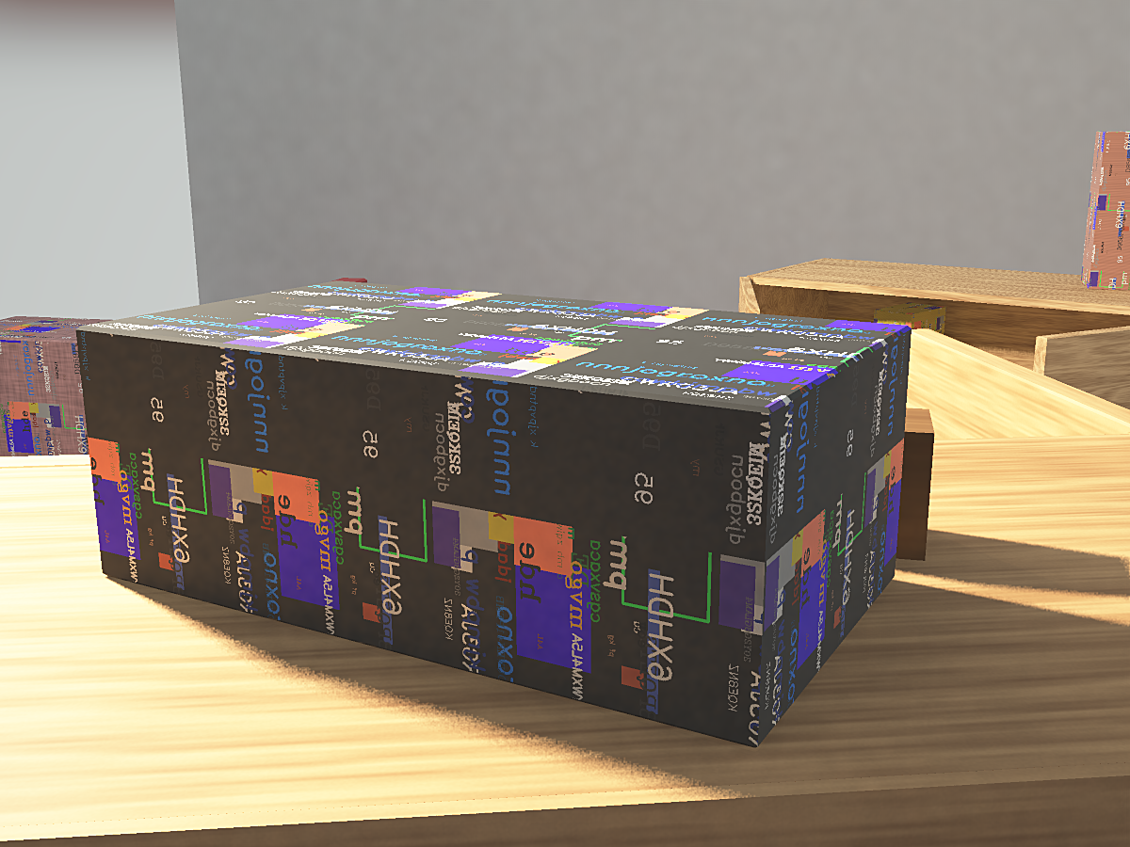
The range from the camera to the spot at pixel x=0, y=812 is 19.1 cm.
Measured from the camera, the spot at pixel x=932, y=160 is 368.0 cm away.
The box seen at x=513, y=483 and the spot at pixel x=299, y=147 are 537.5 cm apart.
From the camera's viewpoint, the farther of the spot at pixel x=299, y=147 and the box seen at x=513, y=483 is the spot at pixel x=299, y=147.
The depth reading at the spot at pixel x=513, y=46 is 451.8 cm.
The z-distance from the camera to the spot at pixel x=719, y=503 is 20.1 cm.
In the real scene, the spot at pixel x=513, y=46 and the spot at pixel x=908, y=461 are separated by 447.7 cm, point to point.
